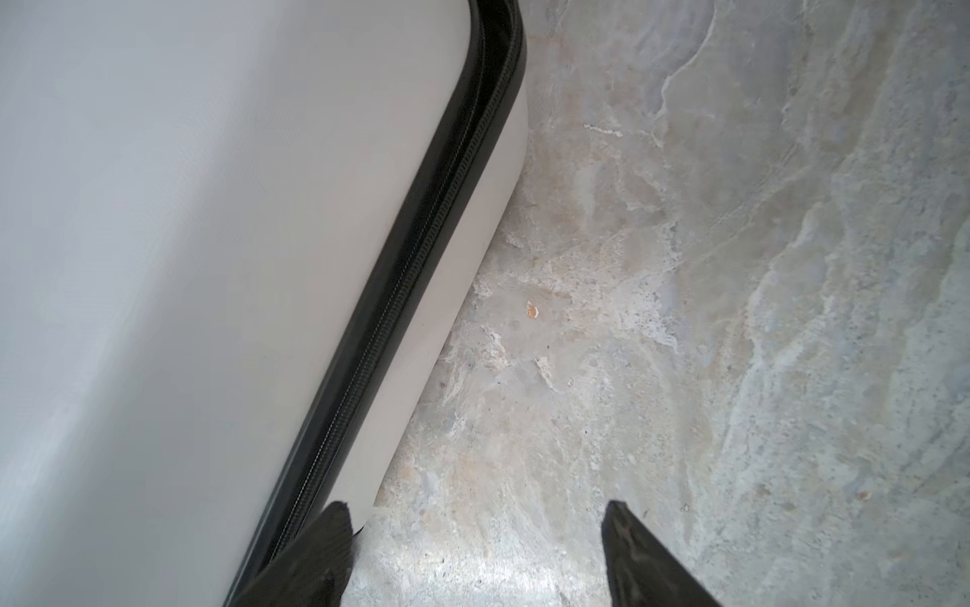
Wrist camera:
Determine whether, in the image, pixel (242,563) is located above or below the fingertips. Below
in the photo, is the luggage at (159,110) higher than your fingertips Yes
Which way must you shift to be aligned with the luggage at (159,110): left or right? Left
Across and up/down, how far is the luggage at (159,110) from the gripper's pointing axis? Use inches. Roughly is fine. Left 2 inches, up 4 inches
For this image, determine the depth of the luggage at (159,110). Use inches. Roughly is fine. 3 inches
